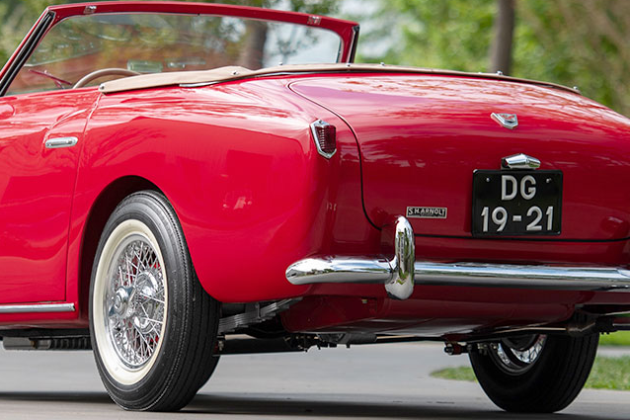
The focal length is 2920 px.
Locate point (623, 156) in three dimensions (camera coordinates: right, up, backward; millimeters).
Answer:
(1149, 199, -10890)

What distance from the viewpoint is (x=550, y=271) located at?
10403 millimetres

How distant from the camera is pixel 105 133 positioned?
37.4 ft

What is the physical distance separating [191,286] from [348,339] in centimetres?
105

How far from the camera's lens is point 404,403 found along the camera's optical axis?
13822 millimetres

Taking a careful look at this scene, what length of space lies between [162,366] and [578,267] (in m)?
1.60

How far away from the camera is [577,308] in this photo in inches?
448

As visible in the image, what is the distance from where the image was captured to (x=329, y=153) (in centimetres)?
984

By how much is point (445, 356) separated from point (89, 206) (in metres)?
13.0

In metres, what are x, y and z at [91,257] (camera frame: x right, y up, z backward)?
(-0.91, -0.19, -11.82)

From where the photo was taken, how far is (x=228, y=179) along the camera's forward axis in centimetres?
1029

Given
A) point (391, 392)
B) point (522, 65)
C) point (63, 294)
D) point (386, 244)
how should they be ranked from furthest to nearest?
1. point (522, 65)
2. point (391, 392)
3. point (63, 294)
4. point (386, 244)

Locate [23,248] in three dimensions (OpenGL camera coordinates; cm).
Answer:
(-123, -16, -1227)

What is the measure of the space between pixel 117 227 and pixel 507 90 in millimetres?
1617

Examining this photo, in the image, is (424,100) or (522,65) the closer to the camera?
(424,100)

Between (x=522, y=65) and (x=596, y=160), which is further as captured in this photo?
(x=522, y=65)

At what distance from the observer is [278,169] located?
32.6ft

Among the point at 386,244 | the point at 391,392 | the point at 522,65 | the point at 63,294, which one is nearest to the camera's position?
the point at 386,244

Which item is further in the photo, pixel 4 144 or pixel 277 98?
pixel 4 144

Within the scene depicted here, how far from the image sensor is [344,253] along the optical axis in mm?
9989

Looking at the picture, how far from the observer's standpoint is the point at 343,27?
1499 cm

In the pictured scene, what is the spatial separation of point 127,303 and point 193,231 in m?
0.96

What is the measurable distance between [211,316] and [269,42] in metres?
4.08
